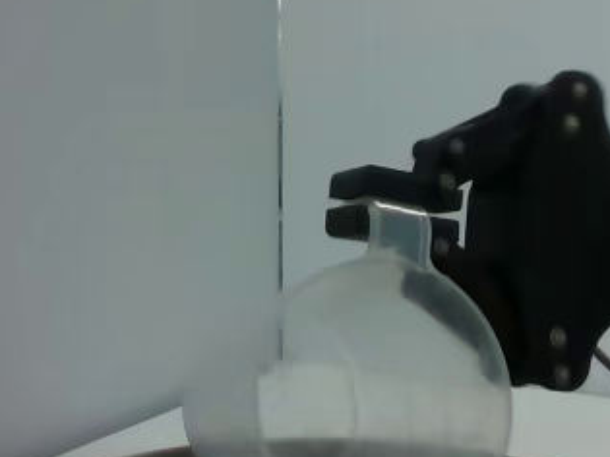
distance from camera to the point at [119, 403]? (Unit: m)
The distance between the lens and the point at [119, 403] is 0.787 meters.
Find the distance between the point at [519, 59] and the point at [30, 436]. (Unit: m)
The straight-line distance between the point at [519, 59] and the point at [30, 436] is 0.440 meters.
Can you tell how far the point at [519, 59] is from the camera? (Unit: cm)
Relative to the camera, the point at [519, 59] sits at a depth of 87.3 centimeters.
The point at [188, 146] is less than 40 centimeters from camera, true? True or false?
False.
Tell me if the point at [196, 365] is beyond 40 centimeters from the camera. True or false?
True.
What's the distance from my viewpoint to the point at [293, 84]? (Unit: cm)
Relative to the camera, the point at [293, 84] sits at a depth of 96.0 centimeters.
